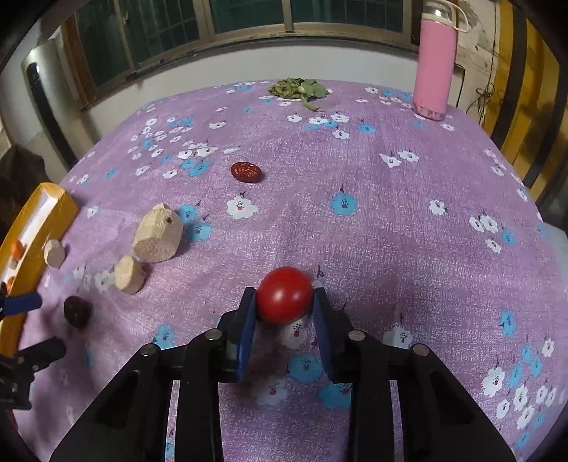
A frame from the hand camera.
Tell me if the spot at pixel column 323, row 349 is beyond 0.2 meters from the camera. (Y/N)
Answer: N.
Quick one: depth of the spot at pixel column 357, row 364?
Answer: 0.066 meters.
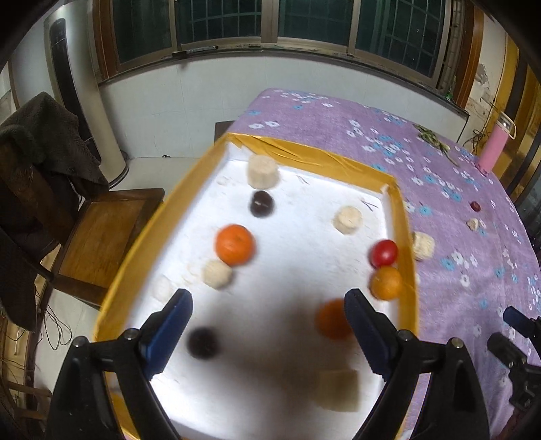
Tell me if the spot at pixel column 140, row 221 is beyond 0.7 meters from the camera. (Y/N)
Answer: N.
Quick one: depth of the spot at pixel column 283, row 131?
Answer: 0.338 meters.
